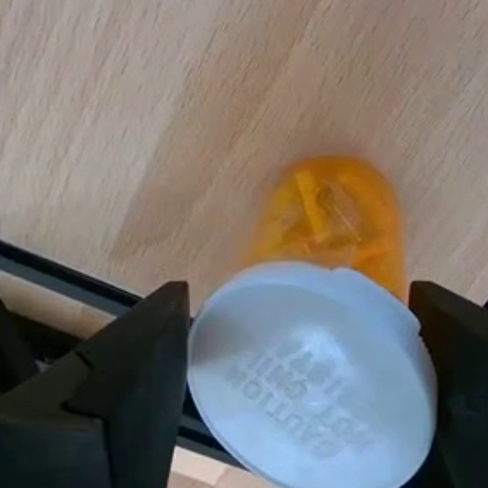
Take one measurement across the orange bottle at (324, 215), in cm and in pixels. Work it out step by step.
Real span ~ 3.6 cm
Endpoints: (270, 202), (402, 235)
Span in the image = sqrt((402 - 270)**2 + (235 - 202)**2) = 136 px
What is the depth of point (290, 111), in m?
0.15
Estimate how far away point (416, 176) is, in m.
0.16
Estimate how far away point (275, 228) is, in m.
0.14
